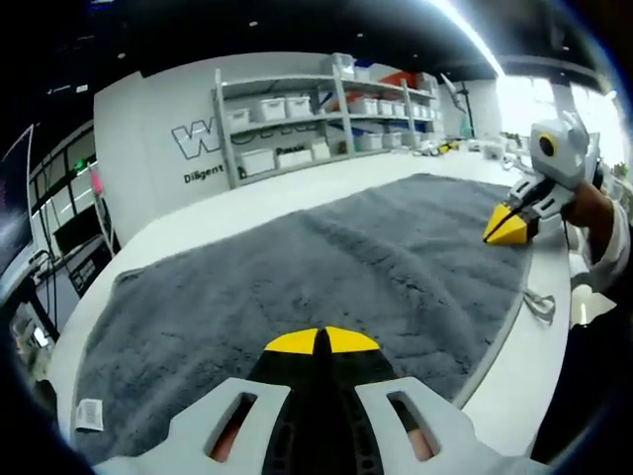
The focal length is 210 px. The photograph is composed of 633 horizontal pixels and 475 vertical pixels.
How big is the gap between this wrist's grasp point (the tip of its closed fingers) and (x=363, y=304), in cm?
3.5

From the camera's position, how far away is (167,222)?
0.643 m

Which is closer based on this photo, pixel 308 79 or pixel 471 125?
pixel 471 125

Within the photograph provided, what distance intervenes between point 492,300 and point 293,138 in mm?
3101

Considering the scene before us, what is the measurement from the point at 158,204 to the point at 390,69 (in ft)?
16.056

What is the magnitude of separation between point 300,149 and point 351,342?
311.1 cm

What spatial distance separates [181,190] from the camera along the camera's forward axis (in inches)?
85.29

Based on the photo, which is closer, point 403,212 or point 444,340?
point 444,340

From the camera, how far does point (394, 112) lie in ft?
9.482

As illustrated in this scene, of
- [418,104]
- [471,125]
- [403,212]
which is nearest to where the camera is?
[403,212]

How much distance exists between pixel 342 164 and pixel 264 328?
0.999 metres

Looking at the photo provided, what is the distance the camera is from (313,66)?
252.2cm

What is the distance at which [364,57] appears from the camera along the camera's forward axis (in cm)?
285.5

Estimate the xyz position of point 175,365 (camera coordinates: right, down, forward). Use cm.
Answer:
(-9.9, 8.8, 9.7)

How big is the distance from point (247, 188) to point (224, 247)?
2.309ft

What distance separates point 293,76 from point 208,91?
3.762ft

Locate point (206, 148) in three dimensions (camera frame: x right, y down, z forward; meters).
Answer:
(-1.438, -1.105, 2.207)

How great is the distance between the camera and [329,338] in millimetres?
95

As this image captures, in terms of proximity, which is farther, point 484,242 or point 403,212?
point 403,212

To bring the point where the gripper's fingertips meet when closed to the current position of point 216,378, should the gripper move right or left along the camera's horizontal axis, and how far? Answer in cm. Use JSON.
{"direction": "left", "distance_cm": 5.9}

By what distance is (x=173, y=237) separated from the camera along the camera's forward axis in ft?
1.324

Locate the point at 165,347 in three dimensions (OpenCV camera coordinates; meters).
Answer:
(-0.119, 0.085, 0.112)

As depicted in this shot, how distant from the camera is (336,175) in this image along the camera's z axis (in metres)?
0.718

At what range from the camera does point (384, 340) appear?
105 millimetres

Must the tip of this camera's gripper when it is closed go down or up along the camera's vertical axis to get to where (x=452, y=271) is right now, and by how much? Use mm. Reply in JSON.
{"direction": "up", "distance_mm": 22}

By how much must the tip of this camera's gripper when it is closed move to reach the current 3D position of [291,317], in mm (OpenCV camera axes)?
(-17, 5, 13)

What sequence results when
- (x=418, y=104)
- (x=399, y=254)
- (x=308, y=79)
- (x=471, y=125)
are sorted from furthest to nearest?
(x=418, y=104) → (x=308, y=79) → (x=471, y=125) → (x=399, y=254)
